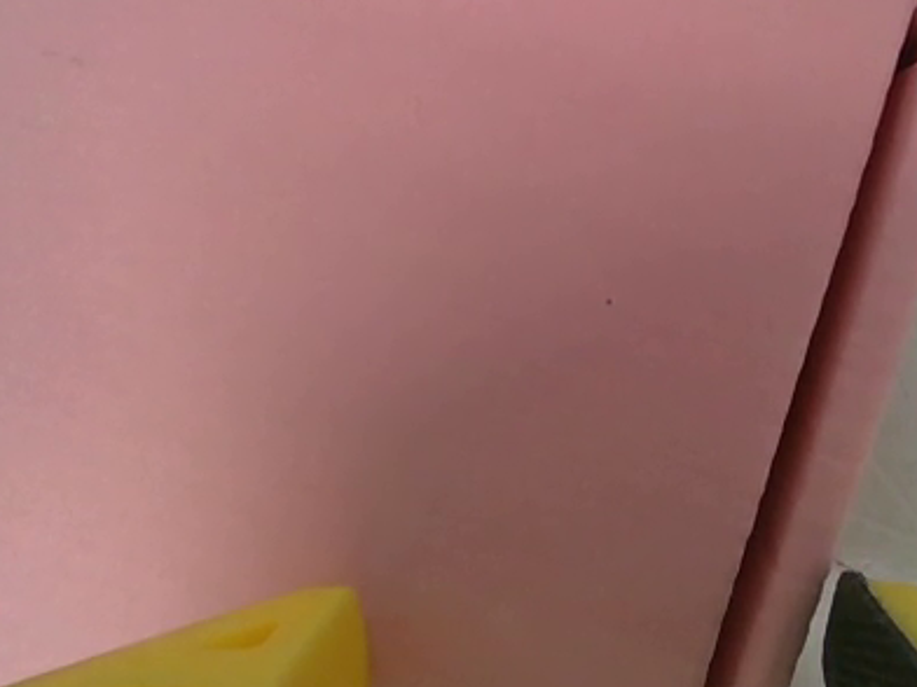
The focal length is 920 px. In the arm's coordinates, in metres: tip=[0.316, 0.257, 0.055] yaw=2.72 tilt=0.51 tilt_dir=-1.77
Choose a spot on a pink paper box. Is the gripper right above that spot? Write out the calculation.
Pink paper box: pixel (426, 237)
Where the gripper would land: (600, 632)
Offset right in the picture ≈ -0.018 m
Offset up in the picture ≈ 0.040 m
Picture right, in the arm's axes = (cos(yaw), sin(yaw)) = (cos(2.72), sin(2.72)) = (-0.912, 0.409)
Picture up, in the arm's axes = (-sin(yaw), cos(yaw)) = (-0.409, -0.912)
Move = offset right · picture right + offset up · picture up = -0.018 · (-0.912, 0.409) + 0.040 · (-0.409, -0.912) = (0.000, -0.044) m
Target = tip + move = (0.316, 0.257) + (0.000, -0.044) = (0.316, 0.213) m
Distance to move = √(0.000² + (-0.044)²) = 0.044 m
Lined up (within 0.02 m)? 0.044 ≥ 0.02, so no
